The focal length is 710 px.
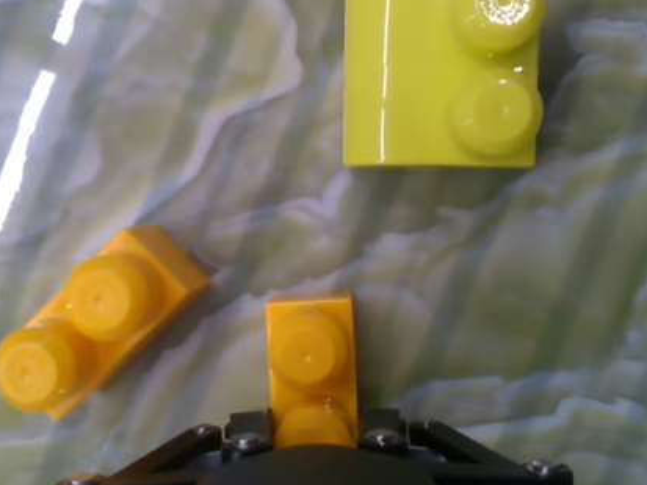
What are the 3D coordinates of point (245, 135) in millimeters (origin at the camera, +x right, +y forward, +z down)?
(-30, 268, -41)

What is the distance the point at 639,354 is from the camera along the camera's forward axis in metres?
0.266

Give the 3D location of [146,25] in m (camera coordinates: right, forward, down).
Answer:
(-0.067, 0.267, -0.082)

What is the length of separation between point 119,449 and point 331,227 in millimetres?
119

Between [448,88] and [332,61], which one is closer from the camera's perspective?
[448,88]

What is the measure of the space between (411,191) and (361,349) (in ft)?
0.208

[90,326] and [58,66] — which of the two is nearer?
[90,326]

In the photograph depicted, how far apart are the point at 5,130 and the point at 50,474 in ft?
0.442

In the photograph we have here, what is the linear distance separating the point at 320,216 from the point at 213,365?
2.79 inches

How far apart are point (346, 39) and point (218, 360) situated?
0.425 ft

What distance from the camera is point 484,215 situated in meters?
0.266

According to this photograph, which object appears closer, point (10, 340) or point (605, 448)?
point (10, 340)

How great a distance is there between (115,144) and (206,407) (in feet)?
0.351

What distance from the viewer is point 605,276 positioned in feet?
0.870

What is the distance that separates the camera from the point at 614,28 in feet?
0.852

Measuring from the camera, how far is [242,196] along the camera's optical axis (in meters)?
0.270

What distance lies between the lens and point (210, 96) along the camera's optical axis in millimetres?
268

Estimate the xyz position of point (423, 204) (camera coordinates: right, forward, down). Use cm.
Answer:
(3.8, 26.7, -1.5)

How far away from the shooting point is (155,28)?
267 millimetres

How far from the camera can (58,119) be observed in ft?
0.888

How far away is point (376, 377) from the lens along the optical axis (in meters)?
0.272
